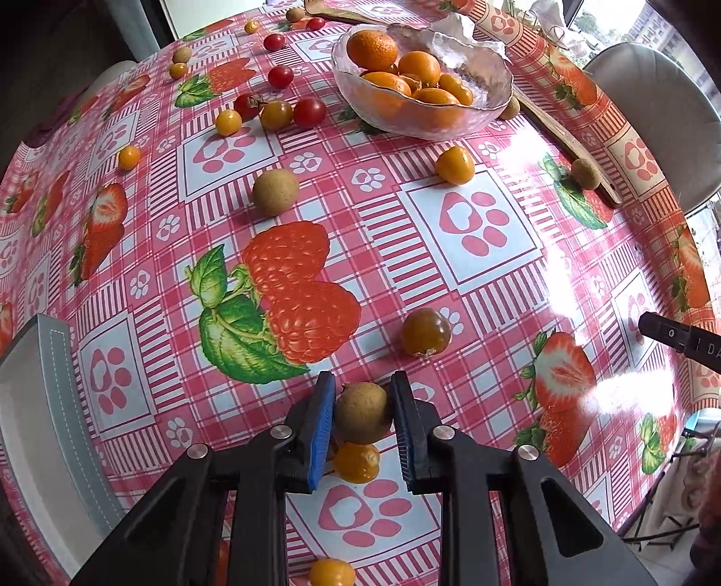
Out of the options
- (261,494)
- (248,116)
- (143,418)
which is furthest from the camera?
(248,116)

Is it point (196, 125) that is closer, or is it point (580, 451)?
point (580, 451)

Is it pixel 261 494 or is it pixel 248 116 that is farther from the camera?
pixel 248 116

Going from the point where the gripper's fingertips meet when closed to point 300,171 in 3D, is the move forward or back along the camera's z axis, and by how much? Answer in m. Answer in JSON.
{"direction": "forward", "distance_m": 0.021}

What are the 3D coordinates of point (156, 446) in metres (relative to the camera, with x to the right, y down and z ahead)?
(-0.122, 0.082, 0.114)

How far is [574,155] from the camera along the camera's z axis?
16.7cm

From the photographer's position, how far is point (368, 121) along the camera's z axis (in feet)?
0.47

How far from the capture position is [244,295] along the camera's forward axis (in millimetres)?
135

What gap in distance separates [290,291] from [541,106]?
0.994ft

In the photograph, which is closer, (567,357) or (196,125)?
(567,357)

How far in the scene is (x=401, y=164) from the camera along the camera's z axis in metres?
0.16

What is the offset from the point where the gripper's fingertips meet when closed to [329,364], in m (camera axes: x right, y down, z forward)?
(-0.016, -0.007, 0.000)

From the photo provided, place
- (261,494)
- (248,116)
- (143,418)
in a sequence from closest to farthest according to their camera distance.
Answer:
(261,494)
(143,418)
(248,116)

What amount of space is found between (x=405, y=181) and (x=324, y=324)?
0.10 meters

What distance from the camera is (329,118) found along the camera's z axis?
0.535 feet

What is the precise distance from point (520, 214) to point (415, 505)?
0.18 metres

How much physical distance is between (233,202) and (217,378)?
102 mm

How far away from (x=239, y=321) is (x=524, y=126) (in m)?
0.27

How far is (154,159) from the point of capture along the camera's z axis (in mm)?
153

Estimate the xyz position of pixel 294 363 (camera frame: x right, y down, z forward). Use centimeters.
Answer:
(-3.3, 2.7, 13.0)

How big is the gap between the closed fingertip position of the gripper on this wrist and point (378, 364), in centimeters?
1.1

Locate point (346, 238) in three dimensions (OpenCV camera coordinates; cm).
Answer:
(-0.9, -3.7, 14.4)

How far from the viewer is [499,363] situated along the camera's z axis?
5.29 inches

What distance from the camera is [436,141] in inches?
6.41

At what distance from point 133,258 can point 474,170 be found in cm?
22.5

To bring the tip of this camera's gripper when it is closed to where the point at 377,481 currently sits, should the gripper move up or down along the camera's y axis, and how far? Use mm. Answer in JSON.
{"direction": "down", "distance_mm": 52}

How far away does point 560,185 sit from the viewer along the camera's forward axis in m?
0.16
